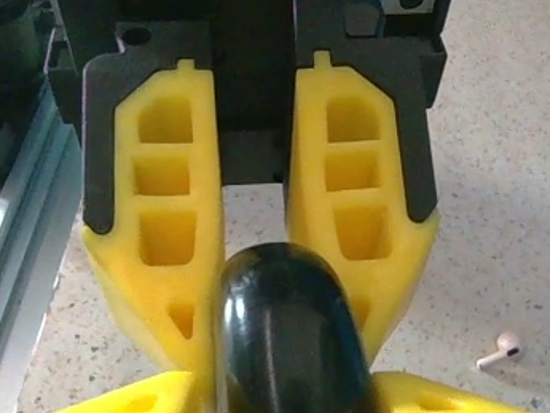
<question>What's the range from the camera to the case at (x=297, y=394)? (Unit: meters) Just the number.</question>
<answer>0.080</answer>
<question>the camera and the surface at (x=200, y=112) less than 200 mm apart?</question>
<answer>Yes.</answer>
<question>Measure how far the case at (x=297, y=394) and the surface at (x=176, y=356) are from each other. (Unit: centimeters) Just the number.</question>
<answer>3.5</answer>
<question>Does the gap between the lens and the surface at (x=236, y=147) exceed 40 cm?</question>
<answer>No.</answer>
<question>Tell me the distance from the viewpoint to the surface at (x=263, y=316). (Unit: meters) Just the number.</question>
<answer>0.086</answer>
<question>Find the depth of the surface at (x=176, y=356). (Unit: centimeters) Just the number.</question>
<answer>10.8</answer>
